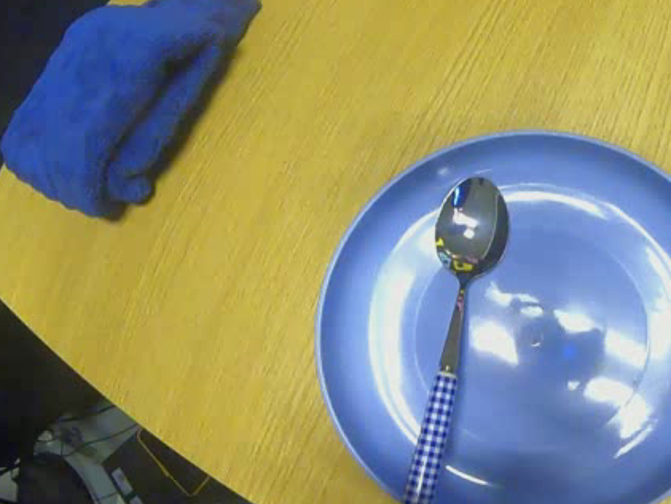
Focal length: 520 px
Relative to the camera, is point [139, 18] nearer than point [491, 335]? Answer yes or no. no
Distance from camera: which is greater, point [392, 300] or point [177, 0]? Point [177, 0] is the farther one.
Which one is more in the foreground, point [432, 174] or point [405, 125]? Point [432, 174], it seems.
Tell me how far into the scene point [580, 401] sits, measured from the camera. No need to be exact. Its depth is about 9 inches.
